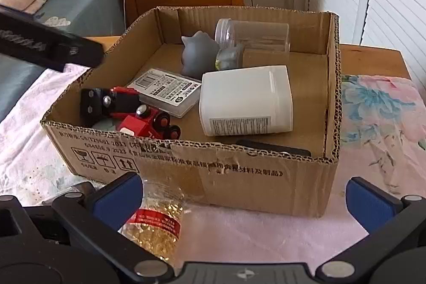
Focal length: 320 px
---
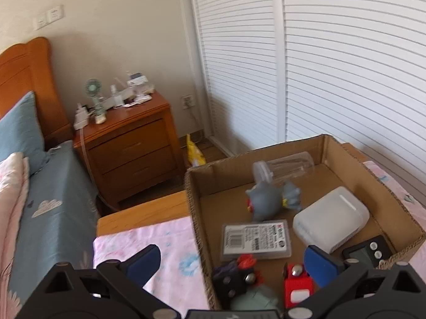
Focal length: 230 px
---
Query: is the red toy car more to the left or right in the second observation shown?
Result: right
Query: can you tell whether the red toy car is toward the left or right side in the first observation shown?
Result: left
